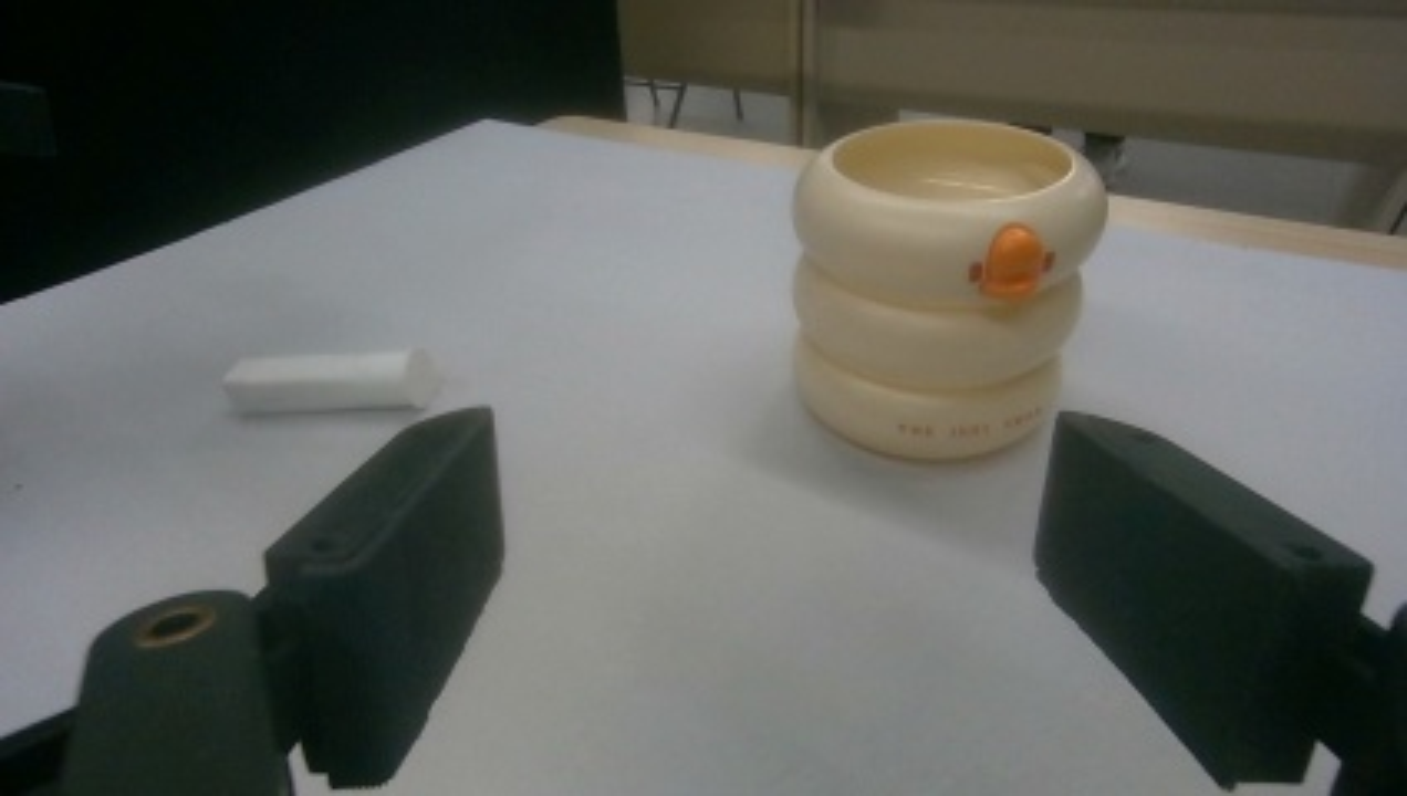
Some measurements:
Operator: Copying the photo's arrangement of the tube and the orange knob onto a shelf, which side would the orange knob occupy, left or right?
Robot: Right
Operator: Would a student be correct in claiming the camera is closer to the orange knob than to the tube?
Robot: Yes
Operator: If objects were handed over in order from the top of the image to the bottom, which of the tube or the orange knob would be handed over last?
Robot: The tube
Operator: If a vertical crop line were drawn between the tube and the orange knob, which side, left or right, should you keep to retain the tube?
Robot: Left
